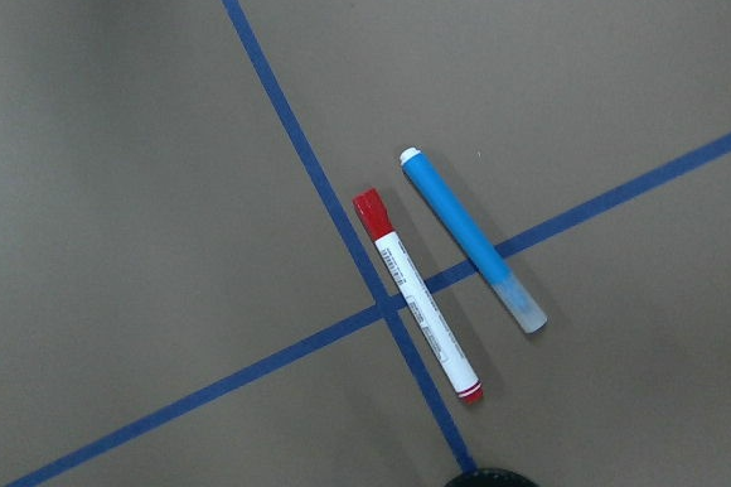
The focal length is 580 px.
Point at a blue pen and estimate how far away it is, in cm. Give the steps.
Location: (417, 168)
Edges: (404, 150), (538, 328)
Apparent size = sqrt((538 - 404)**2 + (328 - 150)**2) = 223 px
Actual size ~ 13.2 cm
Depth = focal length * actual size / apparent size = 580 * 13.2 / 223 = 34.3 cm
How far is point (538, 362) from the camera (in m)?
0.353
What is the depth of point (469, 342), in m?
0.362
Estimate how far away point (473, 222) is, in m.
0.353
